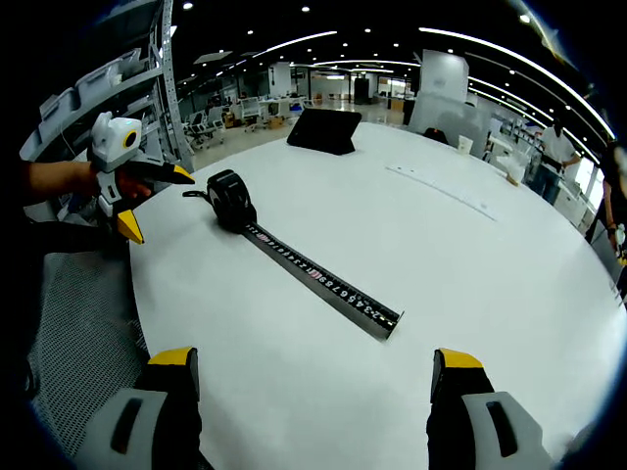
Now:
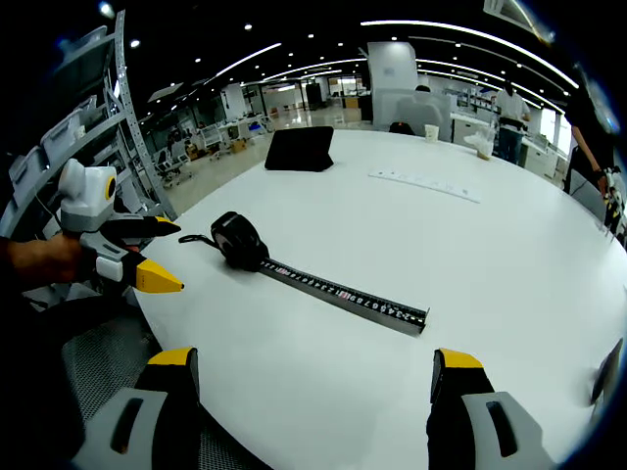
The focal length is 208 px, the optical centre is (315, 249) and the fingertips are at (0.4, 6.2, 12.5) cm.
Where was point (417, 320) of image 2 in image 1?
[387, 322]
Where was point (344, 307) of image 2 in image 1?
[311, 288]
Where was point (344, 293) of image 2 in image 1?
[315, 272]
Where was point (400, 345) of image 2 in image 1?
[362, 344]
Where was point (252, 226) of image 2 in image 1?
[244, 187]
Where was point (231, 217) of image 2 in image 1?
[227, 174]
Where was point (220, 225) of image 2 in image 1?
[215, 180]
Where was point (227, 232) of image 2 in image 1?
[219, 188]
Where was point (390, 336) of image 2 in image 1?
[353, 332]
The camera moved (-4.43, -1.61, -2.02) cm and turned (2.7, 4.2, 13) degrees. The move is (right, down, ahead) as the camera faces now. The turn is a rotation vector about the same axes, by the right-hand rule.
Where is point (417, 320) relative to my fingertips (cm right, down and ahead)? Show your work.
In image 1: (387, 322)
Lens distortion: too large to triangulate
Depth by eye ≈ 20.2 cm
Right of the camera ≈ 11.4 cm
Down from the camera ≈ 7.9 cm
Offset = (right, down, depth) - fingertips = (11.4, 7.9, 20.2) - (0.4, 6.2, 12.5) = (11.0, 1.7, 7.7) cm
Would closing now pinch that exact spot? no
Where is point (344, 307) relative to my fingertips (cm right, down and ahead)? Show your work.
In image 1: (311, 288)
Lens distortion: small
With the camera's turn undone = (311, 288) rotated by (-2.7, -4.2, -13) degrees = (306, 300)
Disparity in x = 306 - 344 = -38 px
Pixels from centre = 306 - 315 = -9 px
Depth = (focal length · move right - pixels from centre · move ahead) / disparity = (208 · (-4.43) - (-9) · (-2.02)) / (-38) = (-921.44 - 18.18) / (-38) = -939.62 / (-38) = 24.7 cm
Right of the camera ≈ 3.5 cm
Down from the camera ≈ 7.2 cm
Offset = (right, down, depth) - fingertips = (3.5, 7.2, 24.7) - (0.4, 6.2, 12.5) = (3.1, 1.0, 12.2) cm
Would closing now pinch that exact spot? no
